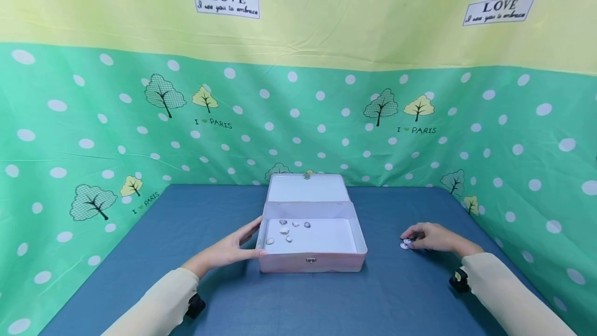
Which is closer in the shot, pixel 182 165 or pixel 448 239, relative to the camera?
pixel 448 239

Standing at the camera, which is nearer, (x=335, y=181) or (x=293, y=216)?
(x=293, y=216)

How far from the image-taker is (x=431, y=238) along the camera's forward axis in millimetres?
499

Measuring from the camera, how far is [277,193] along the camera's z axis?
658 millimetres

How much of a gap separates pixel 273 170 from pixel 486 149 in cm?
63.1

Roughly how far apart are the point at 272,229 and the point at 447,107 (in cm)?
62.5

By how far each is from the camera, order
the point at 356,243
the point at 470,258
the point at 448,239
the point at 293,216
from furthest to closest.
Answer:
the point at 293,216 → the point at 356,243 → the point at 448,239 → the point at 470,258

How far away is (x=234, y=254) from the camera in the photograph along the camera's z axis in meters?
0.44

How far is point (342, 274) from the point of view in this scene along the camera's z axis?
500 mm

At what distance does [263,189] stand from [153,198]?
0.37 metres

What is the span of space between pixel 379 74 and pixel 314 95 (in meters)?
0.18

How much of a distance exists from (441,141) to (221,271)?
2.434ft

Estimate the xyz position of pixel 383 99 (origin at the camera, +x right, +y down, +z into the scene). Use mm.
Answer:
(237, -220, 627)

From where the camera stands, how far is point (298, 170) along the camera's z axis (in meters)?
0.75

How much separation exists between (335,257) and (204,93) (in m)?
0.56

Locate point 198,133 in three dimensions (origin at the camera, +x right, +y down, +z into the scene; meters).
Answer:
(-0.316, -0.116, 0.661)

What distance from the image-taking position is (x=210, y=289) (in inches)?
18.52

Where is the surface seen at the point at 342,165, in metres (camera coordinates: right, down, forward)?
(0.139, -0.010, 0.735)

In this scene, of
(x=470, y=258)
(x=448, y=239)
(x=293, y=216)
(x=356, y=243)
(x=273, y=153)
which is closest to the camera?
(x=470, y=258)

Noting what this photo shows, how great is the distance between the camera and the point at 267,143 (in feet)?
2.22

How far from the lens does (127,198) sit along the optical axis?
0.64 meters

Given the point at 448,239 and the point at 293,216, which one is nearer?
the point at 448,239

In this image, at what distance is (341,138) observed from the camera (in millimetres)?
685
